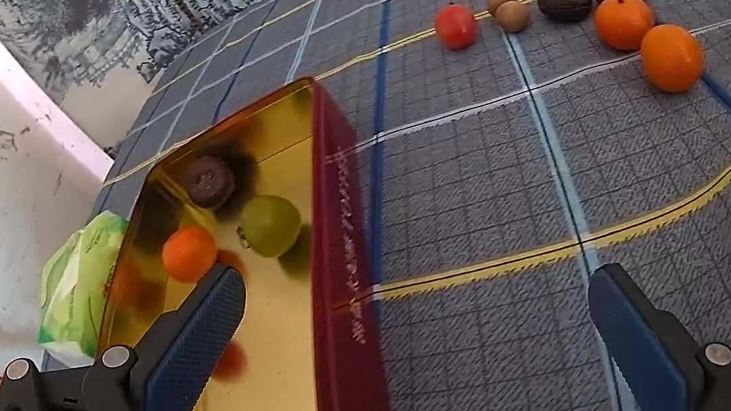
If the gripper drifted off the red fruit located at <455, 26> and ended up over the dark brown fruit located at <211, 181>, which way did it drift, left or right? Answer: left
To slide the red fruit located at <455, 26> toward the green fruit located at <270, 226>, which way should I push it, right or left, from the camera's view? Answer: left
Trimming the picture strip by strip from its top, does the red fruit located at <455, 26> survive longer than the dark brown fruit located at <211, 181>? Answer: no
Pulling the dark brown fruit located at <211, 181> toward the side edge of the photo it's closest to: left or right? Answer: left
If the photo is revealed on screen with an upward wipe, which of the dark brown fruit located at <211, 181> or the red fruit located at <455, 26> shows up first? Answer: the dark brown fruit
